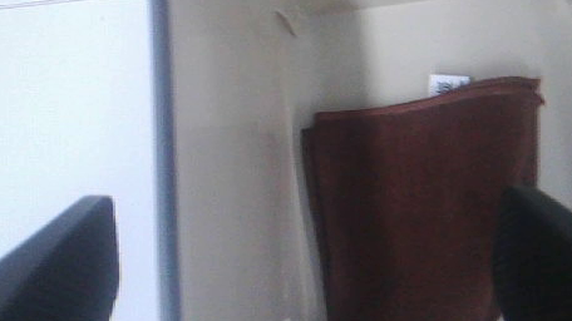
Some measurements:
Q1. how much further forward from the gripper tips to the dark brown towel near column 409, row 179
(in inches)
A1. roughly 9.9 inches

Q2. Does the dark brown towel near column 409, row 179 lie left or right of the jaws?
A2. right

